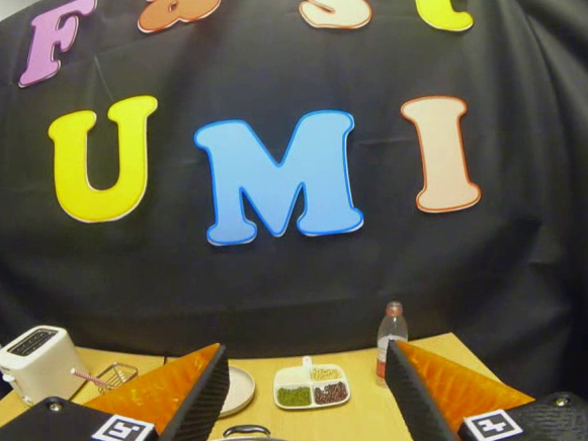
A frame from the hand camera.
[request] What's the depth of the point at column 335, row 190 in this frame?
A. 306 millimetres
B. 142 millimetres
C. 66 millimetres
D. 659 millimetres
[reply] D
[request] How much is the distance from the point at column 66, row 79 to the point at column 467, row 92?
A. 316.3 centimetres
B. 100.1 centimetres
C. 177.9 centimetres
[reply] B
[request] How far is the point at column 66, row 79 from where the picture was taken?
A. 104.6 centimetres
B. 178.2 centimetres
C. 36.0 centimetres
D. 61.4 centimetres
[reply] D
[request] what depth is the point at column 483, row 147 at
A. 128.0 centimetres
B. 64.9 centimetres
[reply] B
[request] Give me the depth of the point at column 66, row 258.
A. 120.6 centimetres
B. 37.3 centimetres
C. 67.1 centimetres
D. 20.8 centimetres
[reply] C
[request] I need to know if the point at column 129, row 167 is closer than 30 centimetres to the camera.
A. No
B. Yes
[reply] A
